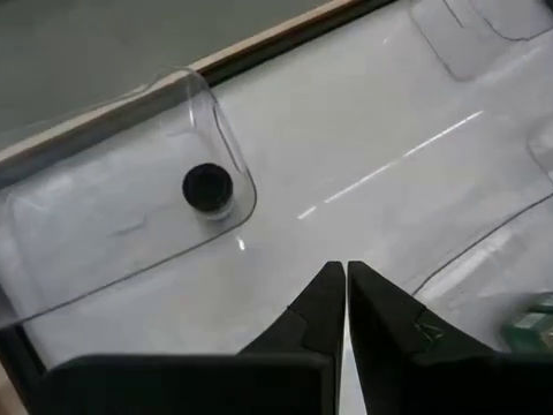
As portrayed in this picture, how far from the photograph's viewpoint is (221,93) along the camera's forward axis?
18.87 inches

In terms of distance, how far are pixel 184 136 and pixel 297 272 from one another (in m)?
0.212

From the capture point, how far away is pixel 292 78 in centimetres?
49.2

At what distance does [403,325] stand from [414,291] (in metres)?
0.413

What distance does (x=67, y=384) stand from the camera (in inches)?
1.48

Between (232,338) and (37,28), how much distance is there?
1.451 metres

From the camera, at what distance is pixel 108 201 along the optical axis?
17.27 inches

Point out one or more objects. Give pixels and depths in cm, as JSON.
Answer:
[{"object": "black jar", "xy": [207, 190], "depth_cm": 33.9}]

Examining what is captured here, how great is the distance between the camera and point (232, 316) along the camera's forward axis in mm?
422

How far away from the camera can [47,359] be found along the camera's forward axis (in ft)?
1.314

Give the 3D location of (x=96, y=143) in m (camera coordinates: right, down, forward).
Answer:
(-0.206, -0.074, 0.450)

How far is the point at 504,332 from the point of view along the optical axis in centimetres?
42.3

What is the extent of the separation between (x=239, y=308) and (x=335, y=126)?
0.841 ft

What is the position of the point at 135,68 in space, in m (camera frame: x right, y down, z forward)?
(-0.497, -0.492, 1.374)

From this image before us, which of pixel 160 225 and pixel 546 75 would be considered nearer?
pixel 160 225

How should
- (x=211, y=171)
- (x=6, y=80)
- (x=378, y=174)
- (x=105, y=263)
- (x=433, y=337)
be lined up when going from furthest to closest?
(x=6, y=80), (x=378, y=174), (x=105, y=263), (x=211, y=171), (x=433, y=337)

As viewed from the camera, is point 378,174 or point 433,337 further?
point 378,174

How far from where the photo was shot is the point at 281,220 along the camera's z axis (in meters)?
0.450
